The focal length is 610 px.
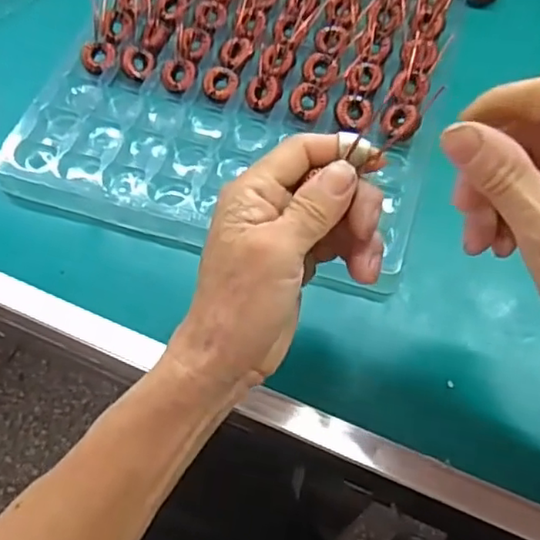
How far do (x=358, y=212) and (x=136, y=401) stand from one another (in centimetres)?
13.8

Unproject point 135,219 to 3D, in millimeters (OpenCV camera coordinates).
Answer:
(-91, -34, 414)

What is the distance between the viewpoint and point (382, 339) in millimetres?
401

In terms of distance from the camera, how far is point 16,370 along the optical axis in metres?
1.101

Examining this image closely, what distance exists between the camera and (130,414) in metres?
0.287

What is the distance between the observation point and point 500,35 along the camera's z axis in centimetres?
49.5

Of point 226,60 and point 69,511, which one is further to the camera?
point 226,60

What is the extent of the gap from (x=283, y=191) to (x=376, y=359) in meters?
0.166

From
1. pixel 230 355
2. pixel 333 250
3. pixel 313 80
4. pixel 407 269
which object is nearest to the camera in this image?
pixel 230 355

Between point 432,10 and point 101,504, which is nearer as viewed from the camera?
point 101,504

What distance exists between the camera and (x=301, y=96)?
0.445 metres

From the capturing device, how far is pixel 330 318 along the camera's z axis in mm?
404

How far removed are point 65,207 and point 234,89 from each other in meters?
0.151

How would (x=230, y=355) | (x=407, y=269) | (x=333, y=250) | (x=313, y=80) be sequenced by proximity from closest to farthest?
(x=230, y=355) → (x=333, y=250) → (x=407, y=269) → (x=313, y=80)

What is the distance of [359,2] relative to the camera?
47.8cm

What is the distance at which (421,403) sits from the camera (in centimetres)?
41.1

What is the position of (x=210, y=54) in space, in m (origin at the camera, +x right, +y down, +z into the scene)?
(-0.046, -0.167, 0.467)

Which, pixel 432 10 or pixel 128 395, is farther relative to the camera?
pixel 432 10

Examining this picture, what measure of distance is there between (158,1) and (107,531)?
0.396 meters

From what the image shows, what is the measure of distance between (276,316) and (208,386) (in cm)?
4.5

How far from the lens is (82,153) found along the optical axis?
17.06 inches

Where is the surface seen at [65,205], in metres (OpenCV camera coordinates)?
(-0.141, -0.045, 0.418)

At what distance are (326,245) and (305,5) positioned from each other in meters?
0.254
